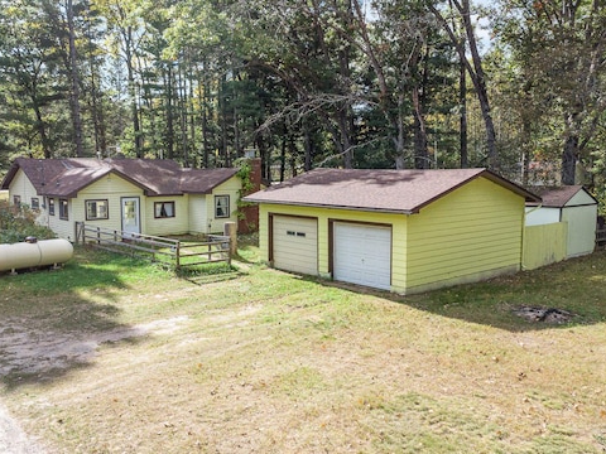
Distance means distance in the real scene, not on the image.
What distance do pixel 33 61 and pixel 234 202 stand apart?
2233 cm

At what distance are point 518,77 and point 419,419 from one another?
2366 centimetres

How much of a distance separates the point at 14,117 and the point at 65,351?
31395 mm

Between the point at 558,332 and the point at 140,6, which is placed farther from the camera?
the point at 140,6

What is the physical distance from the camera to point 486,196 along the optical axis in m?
16.1

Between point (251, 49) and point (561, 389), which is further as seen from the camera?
point (251, 49)

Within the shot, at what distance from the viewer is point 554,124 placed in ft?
88.6

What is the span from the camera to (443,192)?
1412 centimetres

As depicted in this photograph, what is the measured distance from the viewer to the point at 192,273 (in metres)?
16.8

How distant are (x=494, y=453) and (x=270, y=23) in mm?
23967

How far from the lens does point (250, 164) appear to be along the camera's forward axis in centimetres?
2743

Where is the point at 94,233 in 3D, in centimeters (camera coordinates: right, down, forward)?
(-945, 31, 2313)

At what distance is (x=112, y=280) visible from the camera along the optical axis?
15.8m

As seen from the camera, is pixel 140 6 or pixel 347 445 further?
pixel 140 6

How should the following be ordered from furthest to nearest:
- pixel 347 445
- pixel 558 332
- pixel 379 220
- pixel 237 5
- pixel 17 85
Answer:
1. pixel 17 85
2. pixel 237 5
3. pixel 379 220
4. pixel 558 332
5. pixel 347 445

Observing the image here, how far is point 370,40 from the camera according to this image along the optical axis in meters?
27.3

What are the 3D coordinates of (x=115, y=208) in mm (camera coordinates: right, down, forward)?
(-8961, -874, 24470)

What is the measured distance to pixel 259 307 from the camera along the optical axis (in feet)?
42.5

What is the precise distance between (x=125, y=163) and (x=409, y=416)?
24.8m

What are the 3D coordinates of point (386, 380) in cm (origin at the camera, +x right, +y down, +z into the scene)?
(131, 240, 814)

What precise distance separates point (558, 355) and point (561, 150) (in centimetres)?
2237

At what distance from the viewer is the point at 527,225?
20.6 metres

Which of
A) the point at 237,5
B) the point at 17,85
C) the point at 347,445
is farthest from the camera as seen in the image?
the point at 17,85
